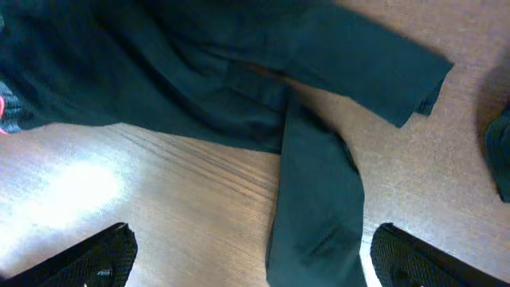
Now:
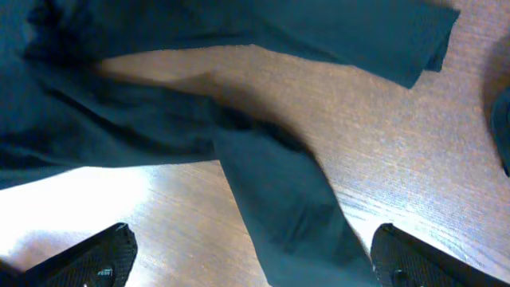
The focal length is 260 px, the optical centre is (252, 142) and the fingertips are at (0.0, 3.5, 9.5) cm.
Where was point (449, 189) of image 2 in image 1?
[446, 213]
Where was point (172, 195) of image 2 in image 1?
[172, 212]
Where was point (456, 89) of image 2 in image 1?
[450, 115]
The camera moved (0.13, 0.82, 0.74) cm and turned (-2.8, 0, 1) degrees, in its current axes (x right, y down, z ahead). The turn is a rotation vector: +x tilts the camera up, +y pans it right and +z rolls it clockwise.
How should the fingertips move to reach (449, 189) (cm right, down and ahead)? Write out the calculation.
Same point in image 1: (446, 213)
Lens distortion: small
Corrected for the turn = (446, 213) rotated by (2.8, 0, -1) degrees = (445, 196)
Disparity in y = 196 − 189 = 7 px, too small to triangulate
Depth by eye ≈ 25.3 cm
Right of the camera ≈ 19.5 cm
Down from the camera ≈ 4.6 cm
From the fingertips = (right, down, depth) − fingertips = (19.5, 4.6, 25.3) − (0.0, 3.5, 9.5) = (19.5, 1.1, 15.8) cm
Between the fingers? no
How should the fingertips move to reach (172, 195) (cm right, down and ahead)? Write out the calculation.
Same point in image 1: (172, 212)
Lens distortion: small
Corrected for the turn = (172, 212) rotated by (2.8, 0, -1) degrees = (174, 200)
Disparity in y = 200 − 195 = 5 px, too small to triangulate
Depth by eye ≈ 33.6 cm
Right of the camera = (x − centre x) × depth ÷ focal length = (172 − 252) × 33.6 ÷ 260 = -10.3 cm
Down from the camera = (y − centre y) × depth ÷ focal length = (195 − 142) × 33.6 ÷ 260 = 6.8 cm
From the fingertips = (right, down, depth) − fingertips = (-10.3, 6.8, 33.6) − (0.0, 3.5, 9.5) = (-10.3, 3.3, 24.1) cm
Between the fingers? no
